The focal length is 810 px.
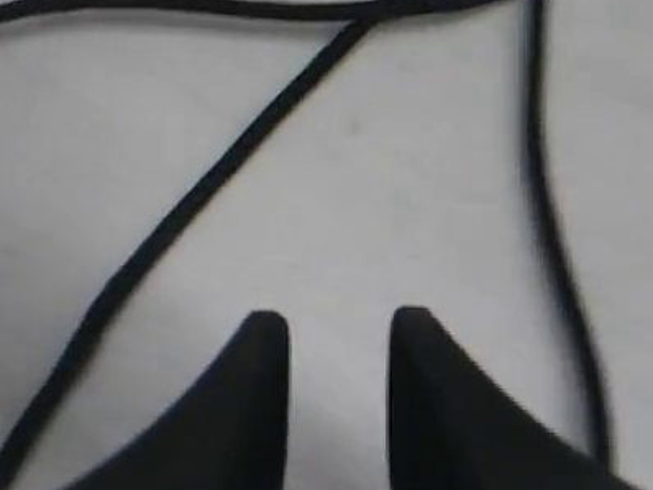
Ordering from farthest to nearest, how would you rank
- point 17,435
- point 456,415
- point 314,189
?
point 314,189
point 17,435
point 456,415

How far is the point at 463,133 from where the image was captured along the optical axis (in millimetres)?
278

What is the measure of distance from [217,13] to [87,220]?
8.6 cm

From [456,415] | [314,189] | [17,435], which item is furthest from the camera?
[314,189]

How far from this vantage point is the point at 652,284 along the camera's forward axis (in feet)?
0.875

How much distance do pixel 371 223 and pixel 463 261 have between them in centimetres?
3.2

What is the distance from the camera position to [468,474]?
7.4cm

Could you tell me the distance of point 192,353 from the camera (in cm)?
25.6

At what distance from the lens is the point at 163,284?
0.261 meters

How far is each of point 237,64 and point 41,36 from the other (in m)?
0.070

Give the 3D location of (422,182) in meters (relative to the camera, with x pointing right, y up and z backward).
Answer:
(0.032, 0.021, -0.272)

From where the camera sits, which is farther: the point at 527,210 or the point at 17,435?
the point at 527,210

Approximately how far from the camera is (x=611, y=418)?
0.255 m

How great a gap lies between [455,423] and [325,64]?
20.7cm

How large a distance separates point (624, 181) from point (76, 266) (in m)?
0.184

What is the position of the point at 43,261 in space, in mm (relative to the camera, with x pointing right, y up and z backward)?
(-91, -5, -261)

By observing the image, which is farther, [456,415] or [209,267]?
[209,267]

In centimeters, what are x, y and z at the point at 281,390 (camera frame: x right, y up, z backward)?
(-0.6, -1.8, -10.0)

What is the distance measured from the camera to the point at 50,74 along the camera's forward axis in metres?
0.277

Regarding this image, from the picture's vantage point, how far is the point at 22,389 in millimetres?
252

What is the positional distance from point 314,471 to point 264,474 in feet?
0.542

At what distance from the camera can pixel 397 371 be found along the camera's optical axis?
0.349 ft

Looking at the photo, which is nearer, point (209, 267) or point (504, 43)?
point (209, 267)
